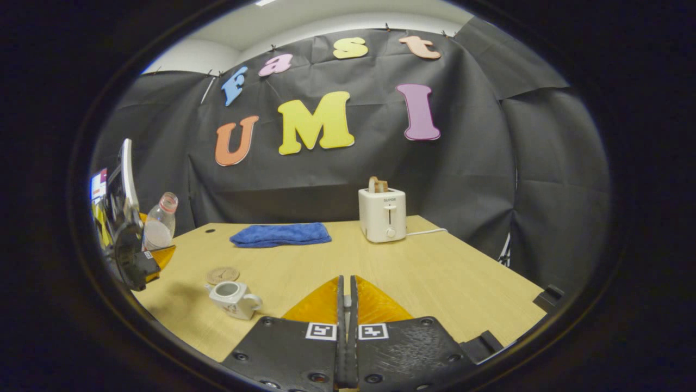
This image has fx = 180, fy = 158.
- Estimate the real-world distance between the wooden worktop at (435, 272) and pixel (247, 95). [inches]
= 48.3
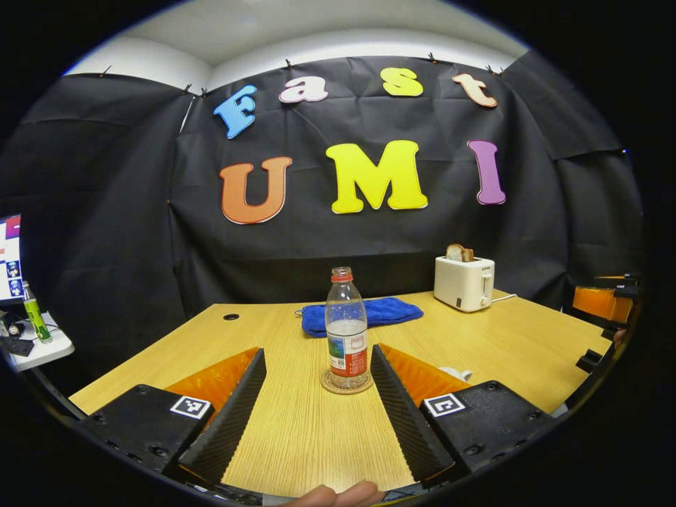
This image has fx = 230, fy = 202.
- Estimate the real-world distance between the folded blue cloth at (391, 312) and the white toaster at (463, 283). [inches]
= 9.1
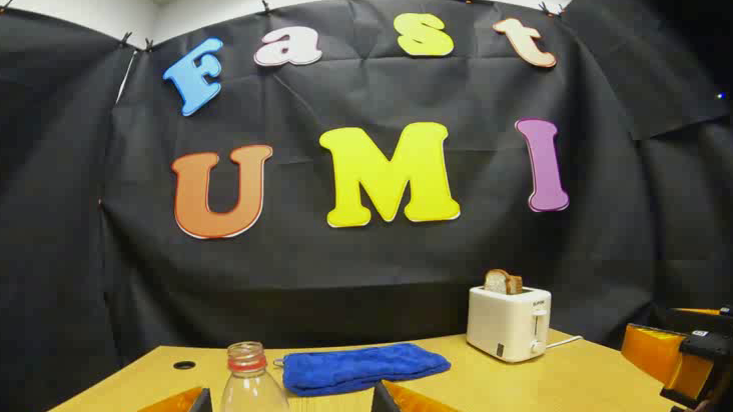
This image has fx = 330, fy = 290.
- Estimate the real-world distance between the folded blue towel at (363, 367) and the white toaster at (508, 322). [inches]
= 12.3
